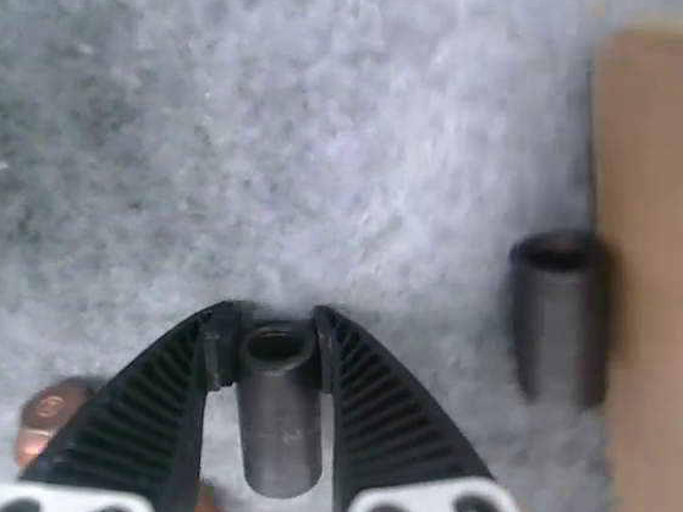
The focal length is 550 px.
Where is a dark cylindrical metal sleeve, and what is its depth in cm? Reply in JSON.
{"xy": [281, 429], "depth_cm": 11.0}
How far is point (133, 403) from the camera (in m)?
0.089
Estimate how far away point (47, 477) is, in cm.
7.2
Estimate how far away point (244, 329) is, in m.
0.119
